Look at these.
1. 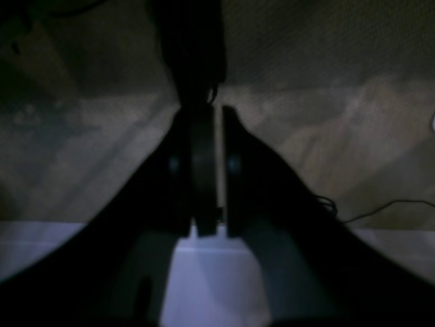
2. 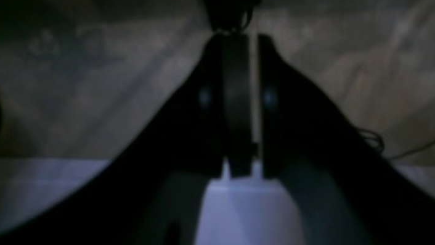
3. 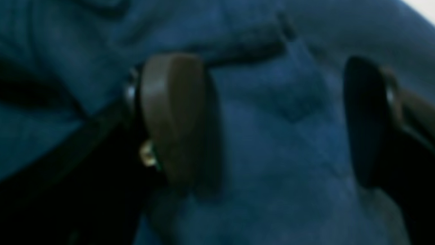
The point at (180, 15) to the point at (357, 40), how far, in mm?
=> 71
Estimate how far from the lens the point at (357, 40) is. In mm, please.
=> 118
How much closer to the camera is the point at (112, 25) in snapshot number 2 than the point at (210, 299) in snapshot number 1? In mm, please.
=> 287
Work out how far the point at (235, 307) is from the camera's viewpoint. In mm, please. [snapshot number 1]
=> 1066
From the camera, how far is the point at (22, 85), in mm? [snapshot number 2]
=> 1047
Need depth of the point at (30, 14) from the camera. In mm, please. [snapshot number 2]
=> 809
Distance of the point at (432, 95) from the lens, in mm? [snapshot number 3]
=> 119
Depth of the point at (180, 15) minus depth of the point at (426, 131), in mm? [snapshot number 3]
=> 53
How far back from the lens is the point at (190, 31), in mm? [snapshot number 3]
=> 118
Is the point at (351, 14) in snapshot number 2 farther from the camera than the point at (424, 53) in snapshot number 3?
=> Yes
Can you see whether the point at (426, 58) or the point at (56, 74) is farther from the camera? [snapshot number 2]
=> point at (56, 74)
